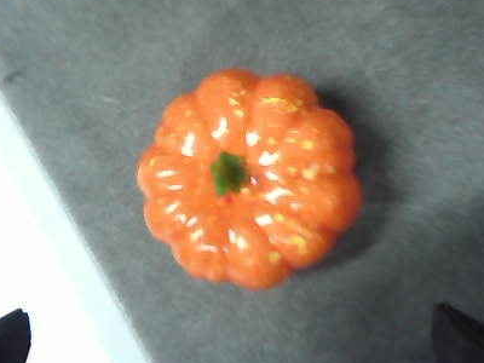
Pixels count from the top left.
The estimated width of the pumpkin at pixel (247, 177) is 8.0 cm.
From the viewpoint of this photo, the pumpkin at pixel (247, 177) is 18.9 cm away.
